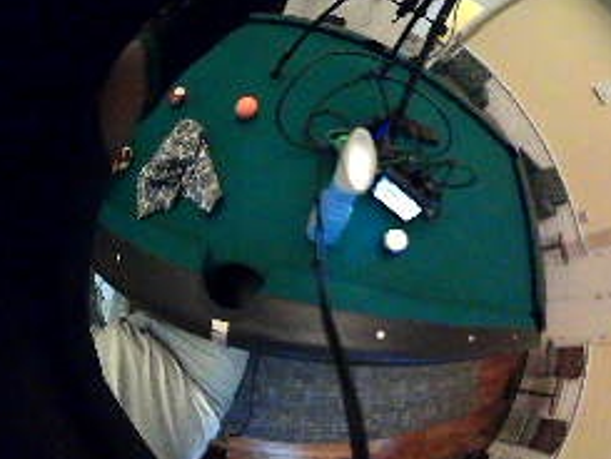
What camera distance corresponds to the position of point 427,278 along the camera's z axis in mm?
378

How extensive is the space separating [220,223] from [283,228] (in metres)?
0.13

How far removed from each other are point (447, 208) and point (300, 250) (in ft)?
1.41

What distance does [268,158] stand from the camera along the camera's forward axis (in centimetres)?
44.4

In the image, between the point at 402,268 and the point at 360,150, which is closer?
the point at 360,150

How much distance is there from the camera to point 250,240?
38.3 cm

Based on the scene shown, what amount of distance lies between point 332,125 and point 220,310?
50.7 cm

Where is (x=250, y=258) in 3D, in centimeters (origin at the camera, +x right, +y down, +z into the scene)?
(-10.9, 5.4, 37.2)

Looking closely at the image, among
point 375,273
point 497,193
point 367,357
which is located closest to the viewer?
point 367,357

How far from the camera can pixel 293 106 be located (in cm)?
50.4

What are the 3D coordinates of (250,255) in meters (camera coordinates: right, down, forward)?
(-0.109, 0.049, 0.373)

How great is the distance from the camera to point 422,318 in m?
0.32

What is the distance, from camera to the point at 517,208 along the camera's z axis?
477 millimetres

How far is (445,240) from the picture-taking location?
409 millimetres

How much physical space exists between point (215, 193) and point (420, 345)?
0.53 m

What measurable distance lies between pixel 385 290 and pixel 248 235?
309 millimetres

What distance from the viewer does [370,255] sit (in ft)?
1.28

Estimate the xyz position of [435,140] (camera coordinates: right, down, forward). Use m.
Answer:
(0.411, -0.313, 0.500)

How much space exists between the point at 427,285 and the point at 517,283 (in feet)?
1.51

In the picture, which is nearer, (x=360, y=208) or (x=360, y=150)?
(x=360, y=150)

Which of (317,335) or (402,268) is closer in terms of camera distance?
(317,335)

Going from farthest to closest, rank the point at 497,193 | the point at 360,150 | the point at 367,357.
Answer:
the point at 497,193, the point at 367,357, the point at 360,150

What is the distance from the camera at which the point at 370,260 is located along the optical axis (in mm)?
388
